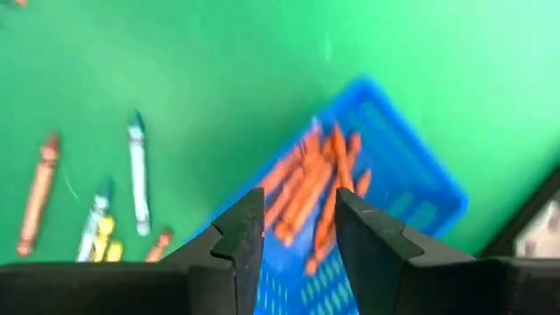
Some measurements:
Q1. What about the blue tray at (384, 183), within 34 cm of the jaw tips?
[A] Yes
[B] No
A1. A

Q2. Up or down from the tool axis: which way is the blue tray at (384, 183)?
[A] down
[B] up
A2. A

